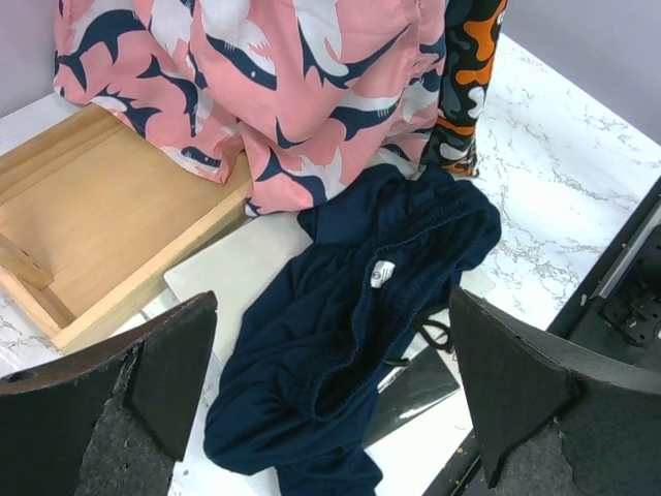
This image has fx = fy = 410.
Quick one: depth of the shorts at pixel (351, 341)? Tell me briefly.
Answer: Around 373 mm.
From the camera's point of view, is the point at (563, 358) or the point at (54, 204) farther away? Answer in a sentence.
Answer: The point at (54, 204) sits farther back.
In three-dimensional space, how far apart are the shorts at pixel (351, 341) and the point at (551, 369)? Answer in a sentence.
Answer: They're about 301 mm apart.
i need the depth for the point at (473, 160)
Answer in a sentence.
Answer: The camera is 533 mm from the point at (473, 160).
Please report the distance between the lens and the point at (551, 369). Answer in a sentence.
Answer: Its depth is about 79 mm.
